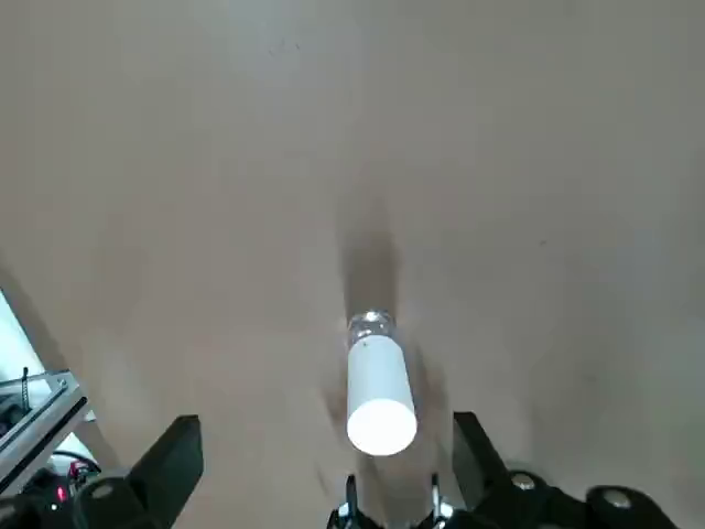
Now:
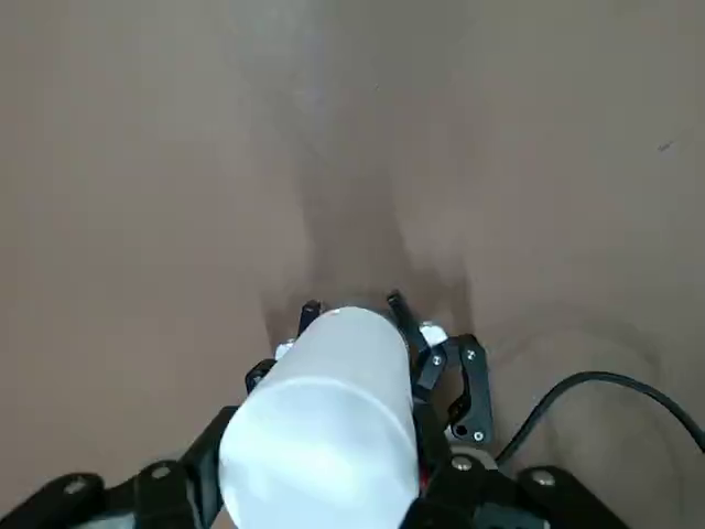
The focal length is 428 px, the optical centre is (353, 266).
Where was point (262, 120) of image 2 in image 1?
[321, 226]
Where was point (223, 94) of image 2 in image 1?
[297, 211]
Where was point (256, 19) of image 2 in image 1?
[317, 168]
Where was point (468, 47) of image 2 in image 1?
[442, 188]
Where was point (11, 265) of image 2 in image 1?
[163, 307]
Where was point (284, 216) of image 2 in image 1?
[334, 279]
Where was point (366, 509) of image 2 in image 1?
[402, 440]
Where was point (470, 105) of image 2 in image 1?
[443, 219]
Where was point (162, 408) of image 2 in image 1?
[259, 384]
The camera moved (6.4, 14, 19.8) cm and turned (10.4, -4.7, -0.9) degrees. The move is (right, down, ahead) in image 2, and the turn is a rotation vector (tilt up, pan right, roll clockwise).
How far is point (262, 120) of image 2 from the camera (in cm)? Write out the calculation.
Match in image 1: (321, 226)
Lens distortion: small
Without the rotation = (321, 226) rotated by (-10.4, 4.7, 0.9) degrees = (356, 304)
Disparity in y = 304 - 120 = 184 px
Pixels from centre = 304 - 266 = 38 px
Depth = (focal length * move down - pixels from centre * move ahead) / disparity = (428 * 14 - 38 * 19.8) / 184 = (5992 - 752.4) / 184 = 5239.6 / 184 = 28.5 cm
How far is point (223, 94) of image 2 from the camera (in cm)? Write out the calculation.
Match in image 1: (297, 211)
Lens distortion: small
Without the rotation = (297, 211) rotated by (-10.4, 4.7, 0.9) degrees = (333, 289)
Disparity in y = 289 - 94 = 195 px
Pixels from centre = 289 - 266 = 23 px
Depth = (focal length * move down - pixels from centre * move ahead) / disparity = (428 * 14 - 23 * 19.8) / 195 = (5992 - 455.4) / 195 = 5536.6 / 195 = 28.4 cm
